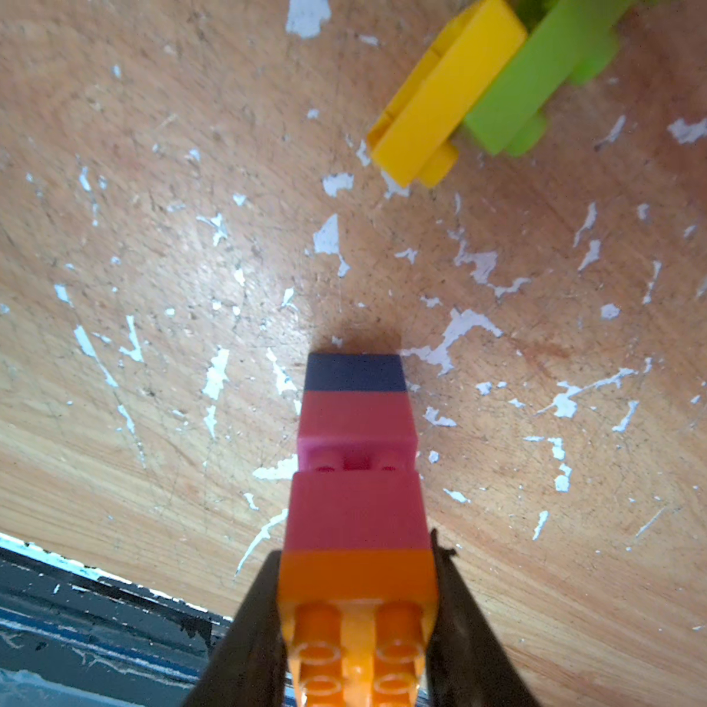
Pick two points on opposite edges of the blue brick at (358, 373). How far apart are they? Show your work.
Real size ≈ 3.1 cm
Edge pixels: (306, 372), (404, 374)
Apparent size = √((404 - 306)² + (374 - 372)²) = 98 px
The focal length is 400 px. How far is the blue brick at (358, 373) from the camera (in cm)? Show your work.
Distance = focal length · real size / apparent size = 400 · 3.1 / 98 = 12.7 cm
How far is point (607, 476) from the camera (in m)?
0.167
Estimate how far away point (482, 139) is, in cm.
7.6
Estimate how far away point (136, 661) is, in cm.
22.8
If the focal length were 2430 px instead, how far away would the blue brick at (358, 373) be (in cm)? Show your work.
Distance = focal length · real size / apparent size = 2430 · 3.1 / 98 = 76.9 cm
